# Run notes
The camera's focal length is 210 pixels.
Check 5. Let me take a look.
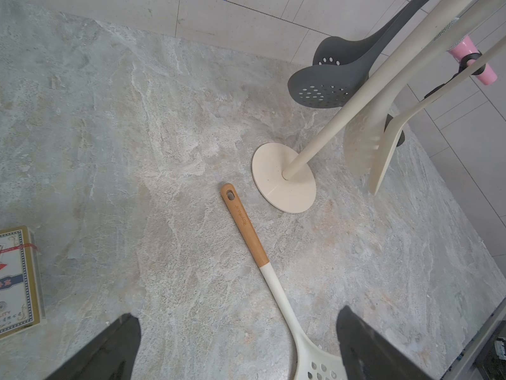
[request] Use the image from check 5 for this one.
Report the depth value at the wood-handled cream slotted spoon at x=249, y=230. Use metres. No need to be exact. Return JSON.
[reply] {"estimate_m": 0.30}
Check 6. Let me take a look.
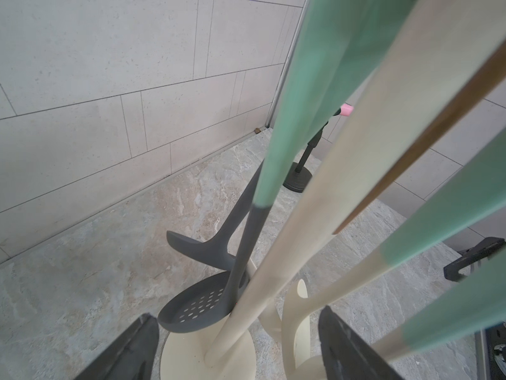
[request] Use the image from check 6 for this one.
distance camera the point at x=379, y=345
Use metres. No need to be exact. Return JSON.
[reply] {"estimate_m": 0.09}
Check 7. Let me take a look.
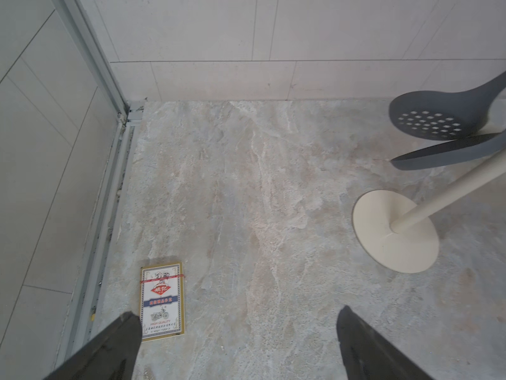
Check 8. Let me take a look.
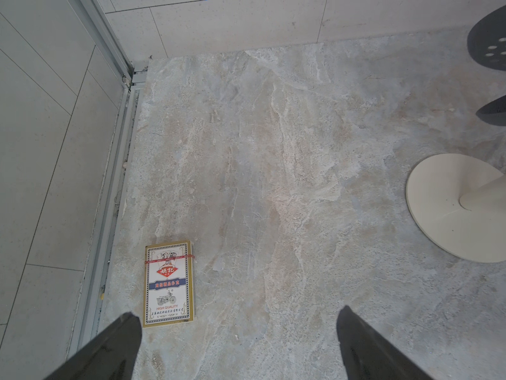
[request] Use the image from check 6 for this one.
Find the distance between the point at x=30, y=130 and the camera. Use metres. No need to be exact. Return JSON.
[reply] {"estimate_m": 0.27}
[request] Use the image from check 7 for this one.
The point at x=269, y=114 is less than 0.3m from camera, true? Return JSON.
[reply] {"estimate": false}
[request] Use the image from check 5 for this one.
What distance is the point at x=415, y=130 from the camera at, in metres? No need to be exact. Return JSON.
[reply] {"estimate_m": 0.81}
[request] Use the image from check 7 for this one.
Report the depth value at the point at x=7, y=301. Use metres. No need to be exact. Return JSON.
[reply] {"estimate_m": 0.22}
